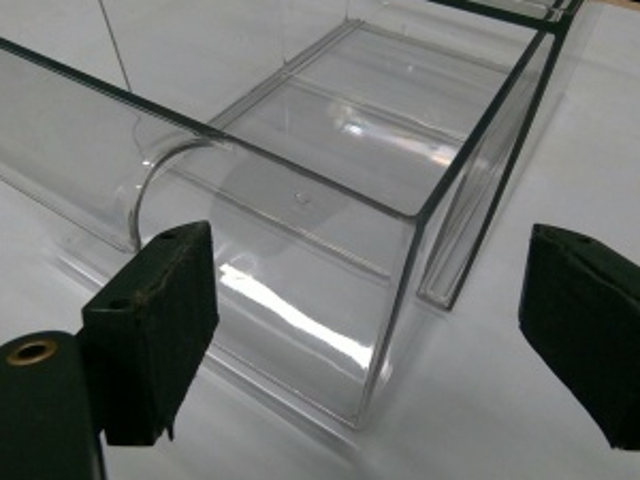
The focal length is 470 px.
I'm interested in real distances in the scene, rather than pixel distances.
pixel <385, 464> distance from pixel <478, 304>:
7.1 cm
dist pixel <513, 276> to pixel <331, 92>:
14.8 cm
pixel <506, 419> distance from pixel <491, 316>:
3.9 cm
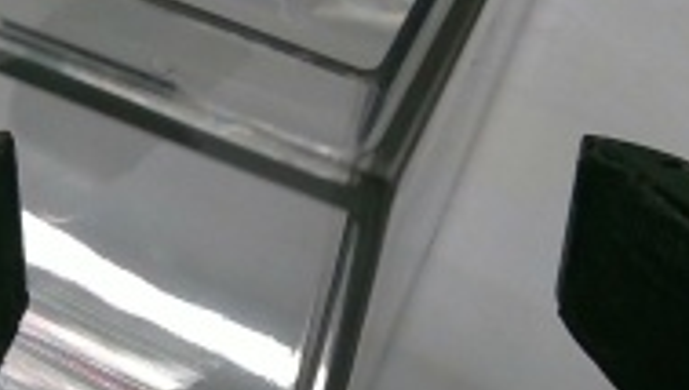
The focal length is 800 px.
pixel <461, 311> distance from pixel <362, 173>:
13.0 cm
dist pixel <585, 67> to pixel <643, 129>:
2.4 cm
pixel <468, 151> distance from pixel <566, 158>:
2.5 cm
